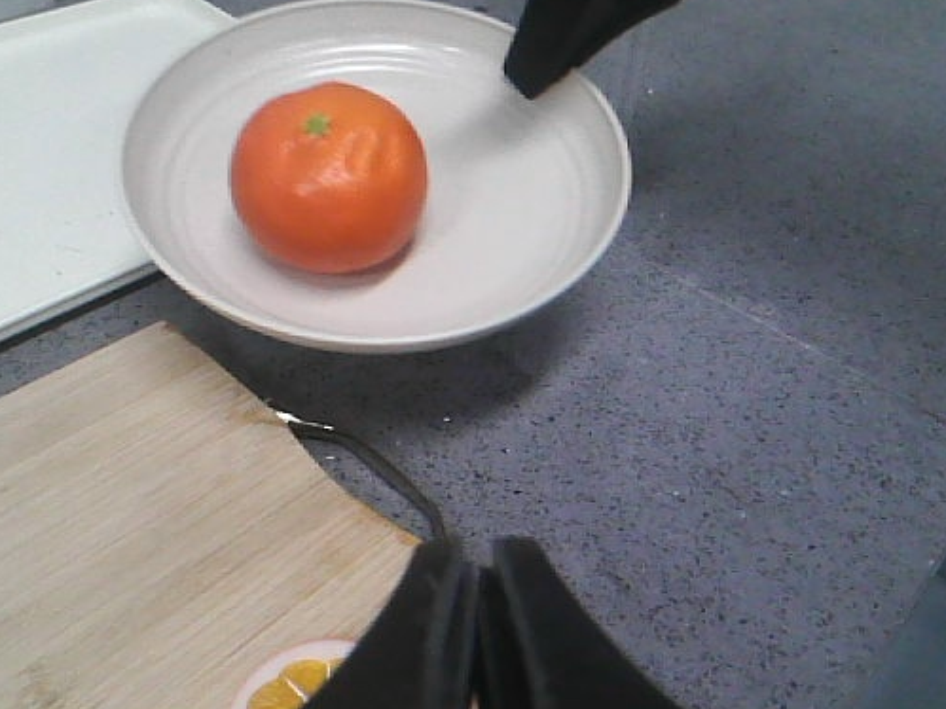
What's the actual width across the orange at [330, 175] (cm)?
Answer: Maybe 7.2 cm.
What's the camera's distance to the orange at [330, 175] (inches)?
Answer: I'd say 13.0 in.
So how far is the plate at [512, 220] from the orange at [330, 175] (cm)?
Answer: ~8.7 cm
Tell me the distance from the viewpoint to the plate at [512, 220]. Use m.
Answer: The camera is 0.385 m from the plate at [512, 220].
